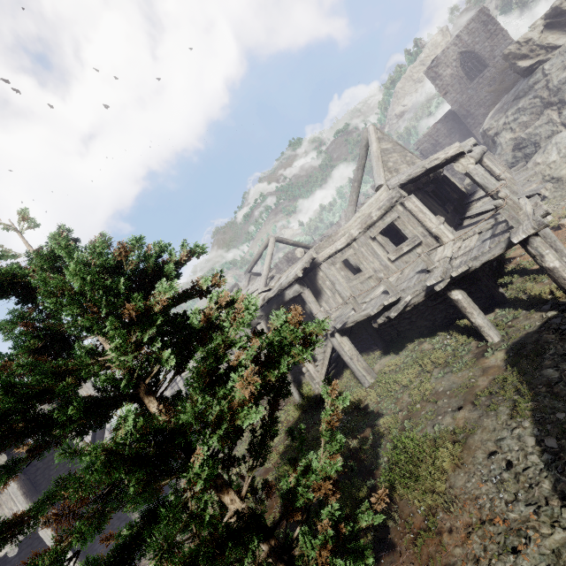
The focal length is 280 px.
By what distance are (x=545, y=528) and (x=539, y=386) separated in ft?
9.29

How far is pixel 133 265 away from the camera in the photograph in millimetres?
3619

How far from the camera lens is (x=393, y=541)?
5461 millimetres

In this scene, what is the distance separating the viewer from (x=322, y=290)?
1405cm

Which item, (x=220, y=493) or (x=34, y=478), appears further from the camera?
(x=34, y=478)

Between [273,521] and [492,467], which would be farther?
[273,521]

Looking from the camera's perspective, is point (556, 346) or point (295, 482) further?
point (556, 346)

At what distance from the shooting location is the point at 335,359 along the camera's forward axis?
13.8 metres

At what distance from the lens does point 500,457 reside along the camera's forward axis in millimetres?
5348

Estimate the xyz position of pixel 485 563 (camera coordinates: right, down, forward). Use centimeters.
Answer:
(302, 417, 421)

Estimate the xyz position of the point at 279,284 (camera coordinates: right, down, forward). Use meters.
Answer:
(-0.17, 0.06, 12.36)

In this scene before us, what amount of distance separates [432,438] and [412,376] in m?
3.13

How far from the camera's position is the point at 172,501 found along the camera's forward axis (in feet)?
9.91

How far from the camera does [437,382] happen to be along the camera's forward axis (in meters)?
8.53

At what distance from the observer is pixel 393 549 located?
5320 mm

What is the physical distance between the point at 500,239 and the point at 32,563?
9552 millimetres

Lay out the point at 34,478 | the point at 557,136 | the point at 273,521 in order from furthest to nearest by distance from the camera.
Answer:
1. the point at 34,478
2. the point at 557,136
3. the point at 273,521

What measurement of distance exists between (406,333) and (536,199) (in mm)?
6413

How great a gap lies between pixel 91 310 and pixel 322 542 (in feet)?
12.0

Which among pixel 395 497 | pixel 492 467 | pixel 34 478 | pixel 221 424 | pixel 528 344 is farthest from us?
pixel 34 478

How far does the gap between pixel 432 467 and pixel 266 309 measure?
8942 millimetres

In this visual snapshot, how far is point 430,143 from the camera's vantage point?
32.2 meters

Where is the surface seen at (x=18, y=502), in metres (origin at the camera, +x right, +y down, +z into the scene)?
(-10.55, 8.75, 11.27)
